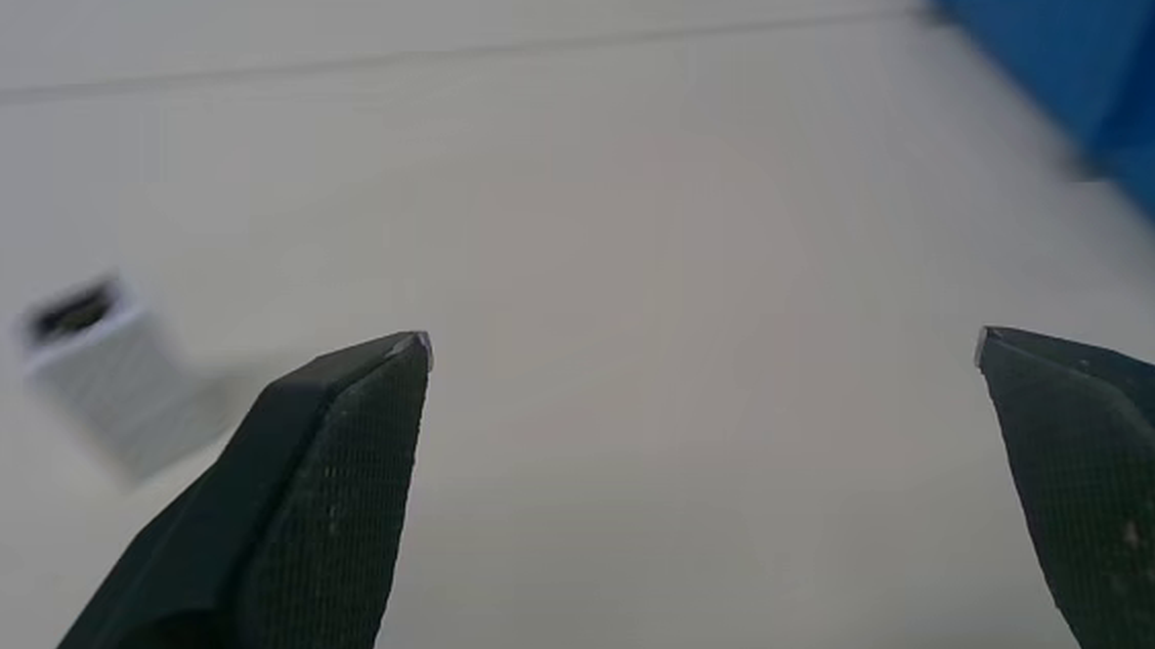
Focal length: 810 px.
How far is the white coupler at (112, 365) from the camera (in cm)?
15.1
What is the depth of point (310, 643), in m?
0.067
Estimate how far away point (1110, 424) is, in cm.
7.4
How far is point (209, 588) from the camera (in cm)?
5.7
